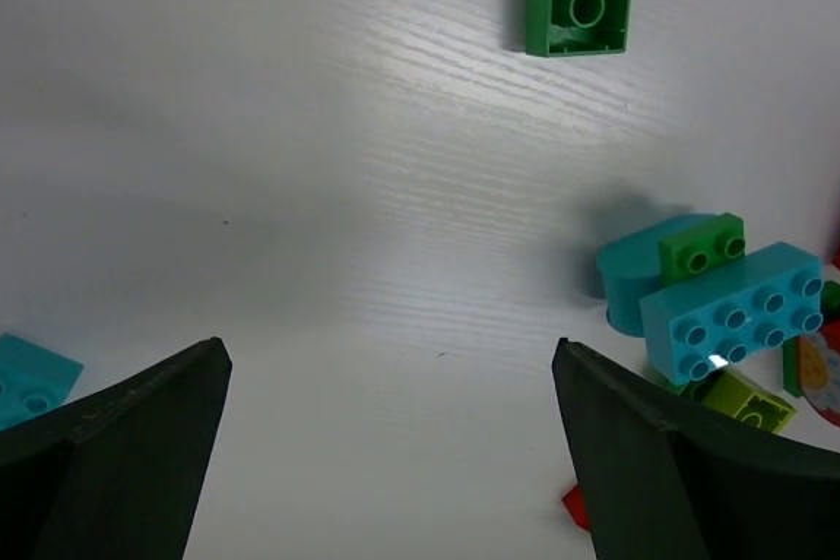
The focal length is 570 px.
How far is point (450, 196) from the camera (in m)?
0.237
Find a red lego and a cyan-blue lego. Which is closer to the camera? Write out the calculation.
Red lego: at (839, 353), depth ~ 27.8 cm
Cyan-blue lego: at (732, 312), depth ~ 20.4 cm
Depths: 20.4 < 27.8
Closer: cyan-blue lego
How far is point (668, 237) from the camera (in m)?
0.223
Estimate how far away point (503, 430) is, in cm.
29.6
